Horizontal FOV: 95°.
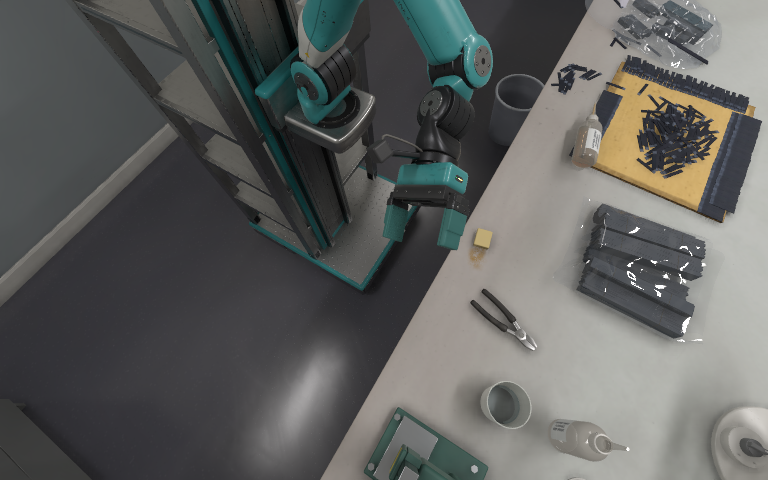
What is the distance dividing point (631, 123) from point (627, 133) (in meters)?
0.044

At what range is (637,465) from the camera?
70.3 centimetres

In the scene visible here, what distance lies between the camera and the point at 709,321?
2.666 ft

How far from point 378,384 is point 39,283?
1.962 metres

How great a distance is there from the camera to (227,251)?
1.776 meters

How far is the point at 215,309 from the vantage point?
1.652m

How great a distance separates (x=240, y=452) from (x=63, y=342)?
1006 mm

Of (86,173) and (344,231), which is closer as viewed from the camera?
(344,231)

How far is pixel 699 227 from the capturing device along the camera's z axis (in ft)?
2.991

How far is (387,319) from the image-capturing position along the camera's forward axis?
159.6 centimetres

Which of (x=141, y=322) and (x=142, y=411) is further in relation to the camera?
(x=141, y=322)

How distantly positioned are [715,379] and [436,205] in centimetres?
77.0

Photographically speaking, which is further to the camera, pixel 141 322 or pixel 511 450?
pixel 141 322

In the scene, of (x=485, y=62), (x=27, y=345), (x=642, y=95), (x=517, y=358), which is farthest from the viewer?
(x=27, y=345)

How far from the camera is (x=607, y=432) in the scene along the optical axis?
2.392ft

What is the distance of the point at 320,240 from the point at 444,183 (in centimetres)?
109.2

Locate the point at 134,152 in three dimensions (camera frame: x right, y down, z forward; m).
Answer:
(-1.383, -0.485, 1.942)

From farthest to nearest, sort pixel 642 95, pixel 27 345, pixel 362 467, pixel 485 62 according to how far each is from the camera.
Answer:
1. pixel 27 345
2. pixel 642 95
3. pixel 362 467
4. pixel 485 62

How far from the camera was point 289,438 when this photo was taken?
4.635ft

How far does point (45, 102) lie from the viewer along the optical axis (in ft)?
4.940

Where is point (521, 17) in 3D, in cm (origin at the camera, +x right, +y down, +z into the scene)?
(95.4, -154.4, 243.0)

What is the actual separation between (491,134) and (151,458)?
2.205m

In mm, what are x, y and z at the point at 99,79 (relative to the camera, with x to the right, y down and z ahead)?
(-1331, -751, 1639)
